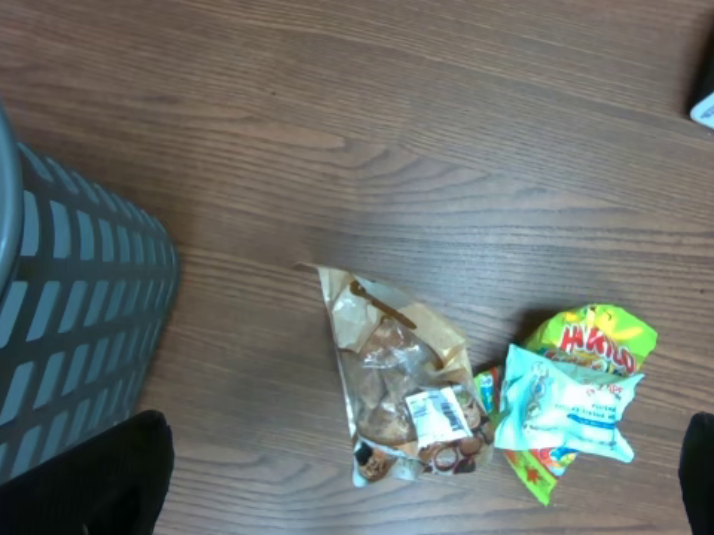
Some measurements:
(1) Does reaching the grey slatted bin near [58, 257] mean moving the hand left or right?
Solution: Easy: left.
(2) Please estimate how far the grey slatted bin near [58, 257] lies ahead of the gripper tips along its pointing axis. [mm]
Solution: The grey slatted bin near [58, 257] is 119 millimetres ahead.
